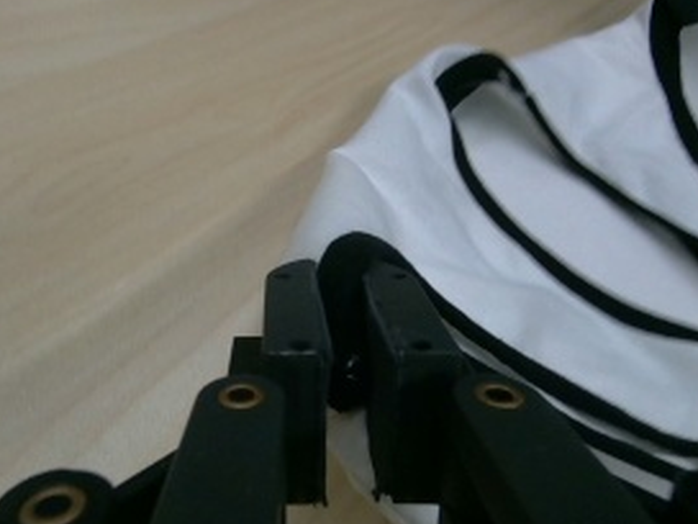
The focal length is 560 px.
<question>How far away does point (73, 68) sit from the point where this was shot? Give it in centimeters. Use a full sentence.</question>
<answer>Relative to the camera, point (73, 68) sits at a depth of 21.9 cm.</answer>
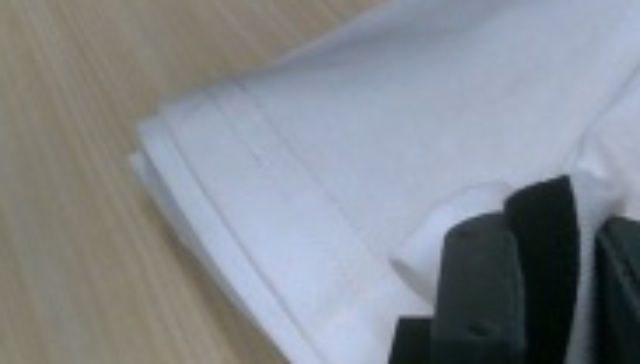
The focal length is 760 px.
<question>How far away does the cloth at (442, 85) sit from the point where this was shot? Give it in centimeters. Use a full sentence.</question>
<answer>Relative to the camera, the cloth at (442, 85) sits at a depth of 16.2 cm.</answer>
